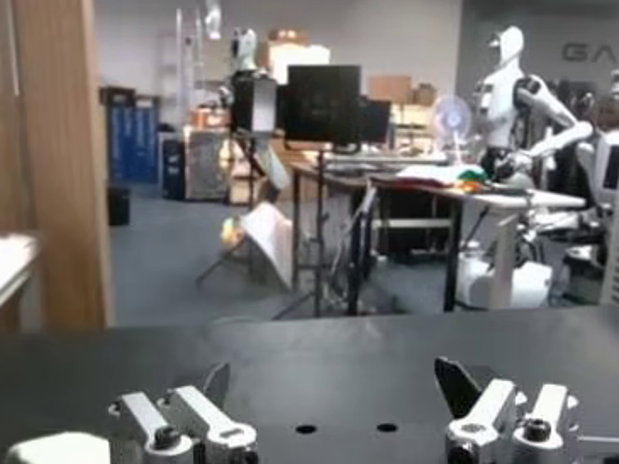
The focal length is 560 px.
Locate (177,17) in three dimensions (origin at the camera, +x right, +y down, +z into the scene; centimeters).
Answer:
(-161.0, -260.4, 679.5)

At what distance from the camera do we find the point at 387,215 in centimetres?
416.2

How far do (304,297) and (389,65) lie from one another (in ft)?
15.65

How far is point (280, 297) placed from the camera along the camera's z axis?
3.22 meters

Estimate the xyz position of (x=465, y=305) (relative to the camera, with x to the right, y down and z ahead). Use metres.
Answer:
(0.850, 0.402, 3.025)

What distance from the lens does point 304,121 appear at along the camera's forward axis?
2323 mm

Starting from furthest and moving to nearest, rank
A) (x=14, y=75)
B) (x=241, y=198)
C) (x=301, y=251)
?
(x=241, y=198), (x=301, y=251), (x=14, y=75)

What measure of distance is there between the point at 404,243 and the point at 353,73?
2.16 meters

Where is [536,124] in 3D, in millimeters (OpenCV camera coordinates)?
(1192, -564, 2913)

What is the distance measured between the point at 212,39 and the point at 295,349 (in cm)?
686.1

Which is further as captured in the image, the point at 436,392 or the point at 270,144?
the point at 270,144

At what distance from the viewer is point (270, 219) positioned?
3.47 metres

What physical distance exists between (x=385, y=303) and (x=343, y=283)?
1.775 feet

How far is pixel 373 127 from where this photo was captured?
4.15 meters

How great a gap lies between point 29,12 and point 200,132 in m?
5.13

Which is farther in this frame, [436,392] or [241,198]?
[241,198]

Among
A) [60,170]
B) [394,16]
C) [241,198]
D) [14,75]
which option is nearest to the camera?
[60,170]

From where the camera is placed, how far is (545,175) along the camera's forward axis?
278.4 centimetres

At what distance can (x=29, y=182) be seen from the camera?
4.399 ft

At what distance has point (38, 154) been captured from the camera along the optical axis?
4.149 feet

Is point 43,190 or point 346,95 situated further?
point 346,95

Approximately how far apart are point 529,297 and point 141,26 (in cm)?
584.8

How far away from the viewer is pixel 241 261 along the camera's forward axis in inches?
154.50
